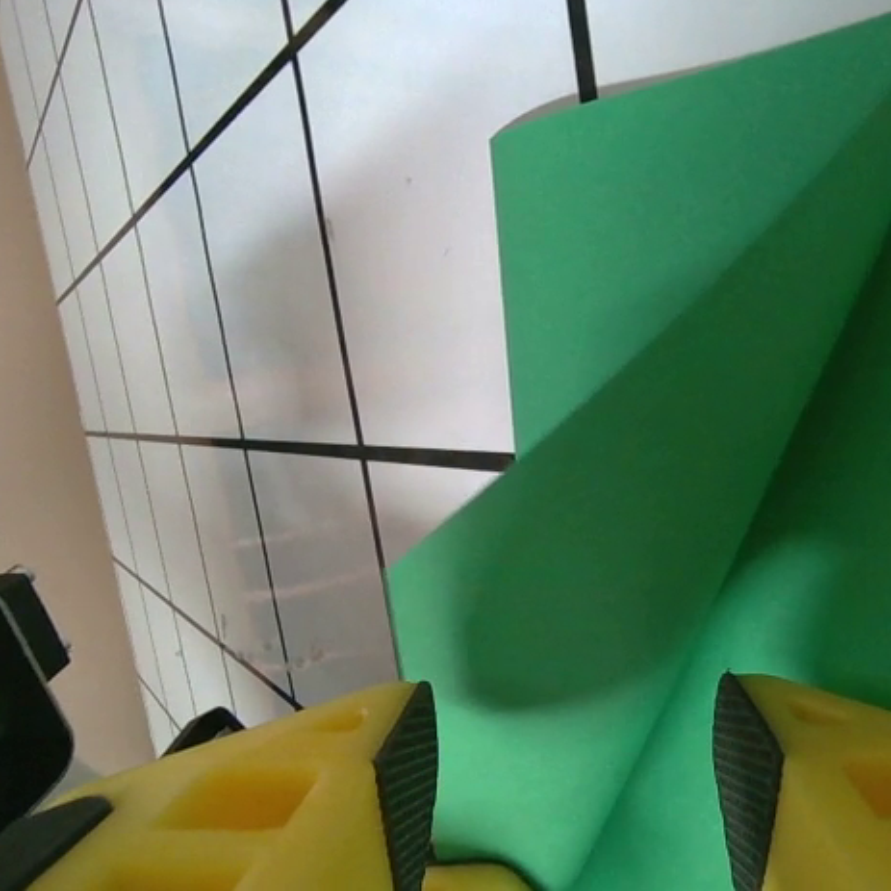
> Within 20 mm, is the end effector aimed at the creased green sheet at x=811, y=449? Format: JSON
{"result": false}
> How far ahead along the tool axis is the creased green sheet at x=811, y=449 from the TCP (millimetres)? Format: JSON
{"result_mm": 14}
